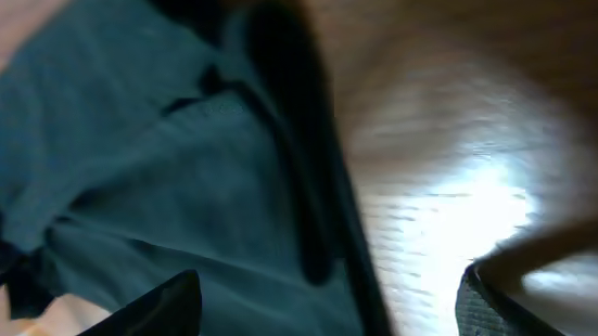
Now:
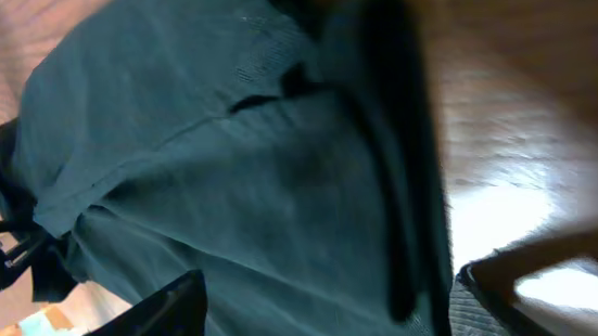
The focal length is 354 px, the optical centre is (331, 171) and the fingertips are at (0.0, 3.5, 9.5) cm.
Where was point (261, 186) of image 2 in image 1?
[199, 180]
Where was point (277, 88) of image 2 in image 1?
[195, 90]
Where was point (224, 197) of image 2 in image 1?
[170, 194]
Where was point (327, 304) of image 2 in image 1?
[268, 281]
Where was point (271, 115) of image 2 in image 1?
[196, 114]
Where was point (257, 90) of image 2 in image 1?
[180, 94]
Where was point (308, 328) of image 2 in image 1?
[259, 307]
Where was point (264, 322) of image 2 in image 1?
[222, 307]
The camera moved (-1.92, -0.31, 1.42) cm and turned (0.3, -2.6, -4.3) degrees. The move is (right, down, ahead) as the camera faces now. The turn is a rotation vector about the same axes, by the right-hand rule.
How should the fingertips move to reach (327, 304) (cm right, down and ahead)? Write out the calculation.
In image 1: (268, 281)
Lens distortion: small
Without the rotation = (268, 281) rotated by (-0.3, 2.6, 4.3) degrees = (276, 278)
Shift in x = 276 - 327 = -51 px
Pixels from centre = 276 - 331 = -55 px
Depth = (focal length · move right - pixels from centre · move ahead) / shift = (354 · (-1.92) - (-55) · 1.42) / (-51) = (-679.68 - (-78.1)) / (-51) = -601.58 / (-51) = 11.8 cm
Right of the camera = (x - centre x) · depth / focal length = (327 - 331) · 11.8 / 354 = -0.1 cm
Down from the camera = (y - centre y) · depth / focal length = (304 - 171) · 11.8 / 354 = 4.4 cm
From the fingertips = (right, down, depth) - fingertips = (-0.1, 4.4, 11.8) - (0.0, 3.5, 9.5) = (-0.1, 0.9, 2.3) cm
Would closing now pinch that exact spot? no
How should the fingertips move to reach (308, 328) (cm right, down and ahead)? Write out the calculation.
In image 1: (259, 307)
Lens distortion: small
Without the rotation = (259, 307) rotated by (-0.3, 2.6, 4.3) degrees = (265, 303)
Shift in x = 265 - 308 = -43 px
Pixels from centre = 265 - 331 = -66 px
Depth = (focal length · move right - pixels from centre · move ahead) / shift = (354 · (-1.92) - (-66) · 1.42) / (-43) = (-679.68 - (-93.72)) / (-43) = -585.96 / (-43) = 13.6 cm
Right of the camera = (x - centre x) · depth / focal length = (308 - 331) · 13.6 / 354 = -0.9 cm
Down from the camera = (y - centre y) · depth / focal length = (328 - 171) · 13.6 / 354 = 6.0 cm
From the fingertips = (right, down, depth) - fingertips = (-0.9, 6.0, 13.6) - (0.0, 3.5, 9.5) = (-0.9, 2.5, 4.1) cm
Would closing now pinch that exact spot? no
